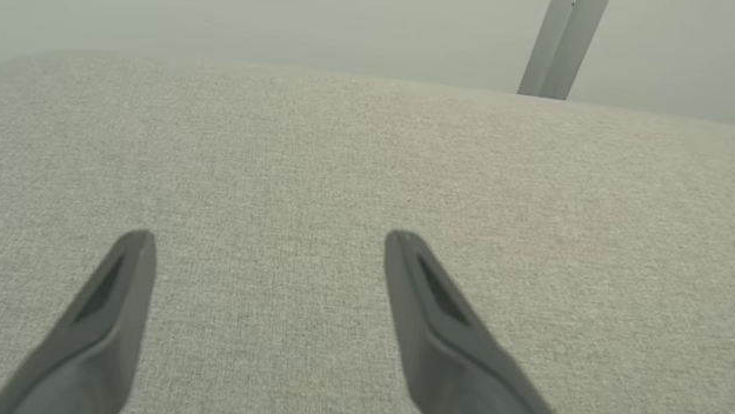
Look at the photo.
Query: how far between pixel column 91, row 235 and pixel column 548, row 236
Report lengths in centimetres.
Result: about 24.7 centimetres
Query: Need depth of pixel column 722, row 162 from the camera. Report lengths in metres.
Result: about 0.479 metres
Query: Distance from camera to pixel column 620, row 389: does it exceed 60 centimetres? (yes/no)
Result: no
